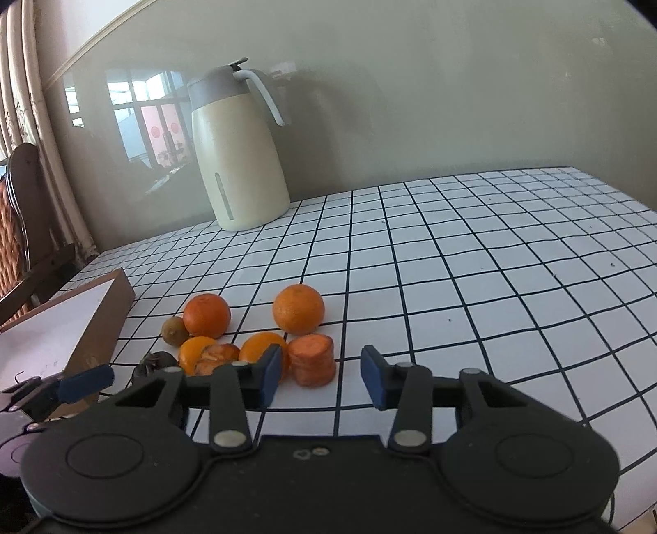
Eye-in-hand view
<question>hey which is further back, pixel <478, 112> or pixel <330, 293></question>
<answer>pixel <478, 112></answer>
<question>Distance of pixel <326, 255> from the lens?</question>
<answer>34.6 centimeters</answer>
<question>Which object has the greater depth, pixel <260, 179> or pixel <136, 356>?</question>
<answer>pixel <260, 179></answer>
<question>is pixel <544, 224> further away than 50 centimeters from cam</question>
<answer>no</answer>
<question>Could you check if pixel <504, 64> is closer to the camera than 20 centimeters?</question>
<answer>no</answer>
